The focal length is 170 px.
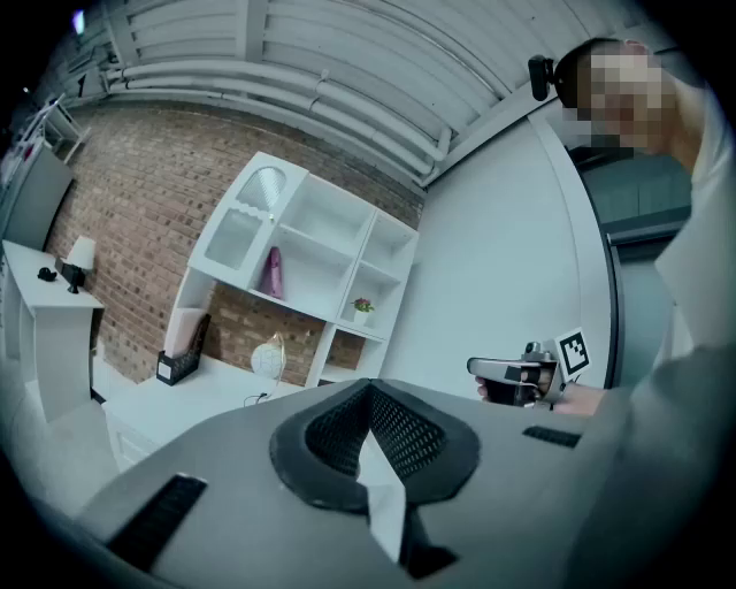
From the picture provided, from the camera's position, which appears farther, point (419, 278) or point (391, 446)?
point (419, 278)

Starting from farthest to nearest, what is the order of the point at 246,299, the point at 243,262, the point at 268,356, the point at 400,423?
the point at 246,299 > the point at 243,262 > the point at 268,356 > the point at 400,423

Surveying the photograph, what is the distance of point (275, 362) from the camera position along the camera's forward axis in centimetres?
57.4

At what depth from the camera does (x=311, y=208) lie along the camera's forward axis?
1.001 meters

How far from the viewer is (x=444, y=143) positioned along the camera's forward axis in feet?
3.389

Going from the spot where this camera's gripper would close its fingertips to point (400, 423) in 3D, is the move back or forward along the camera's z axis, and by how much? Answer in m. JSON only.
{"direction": "back", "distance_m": 0.037}

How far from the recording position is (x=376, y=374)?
84.8 centimetres

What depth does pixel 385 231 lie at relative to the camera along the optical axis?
3.474 ft

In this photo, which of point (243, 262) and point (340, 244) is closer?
point (243, 262)

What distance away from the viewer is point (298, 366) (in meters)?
0.992

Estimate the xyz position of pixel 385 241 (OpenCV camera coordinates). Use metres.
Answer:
(0.114, -0.365, 1.167)

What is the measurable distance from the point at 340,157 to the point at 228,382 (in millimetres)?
1747

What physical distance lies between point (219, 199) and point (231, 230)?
53.4 cm

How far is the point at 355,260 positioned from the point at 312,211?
490 millimetres

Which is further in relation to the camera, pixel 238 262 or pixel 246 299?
pixel 246 299

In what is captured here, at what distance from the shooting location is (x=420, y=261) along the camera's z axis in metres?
1.237

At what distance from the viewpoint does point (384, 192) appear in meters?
1.327

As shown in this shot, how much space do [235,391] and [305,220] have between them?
1.036 metres

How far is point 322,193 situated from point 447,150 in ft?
3.389

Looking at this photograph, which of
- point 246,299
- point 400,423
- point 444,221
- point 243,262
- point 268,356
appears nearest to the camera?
point 400,423

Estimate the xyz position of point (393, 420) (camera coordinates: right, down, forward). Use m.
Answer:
(0.013, 0.066, 0.078)

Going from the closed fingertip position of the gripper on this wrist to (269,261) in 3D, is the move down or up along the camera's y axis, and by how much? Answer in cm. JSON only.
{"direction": "up", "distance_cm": 21.2}

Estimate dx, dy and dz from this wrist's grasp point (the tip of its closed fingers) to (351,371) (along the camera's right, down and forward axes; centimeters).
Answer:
(-12.0, 43.1, 91.6)

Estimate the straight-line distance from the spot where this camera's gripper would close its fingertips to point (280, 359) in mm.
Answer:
627

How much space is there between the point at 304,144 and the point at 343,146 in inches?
12.90

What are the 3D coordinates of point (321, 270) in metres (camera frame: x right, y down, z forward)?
(-0.289, -0.137, 1.018)

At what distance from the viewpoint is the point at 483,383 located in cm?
23.9
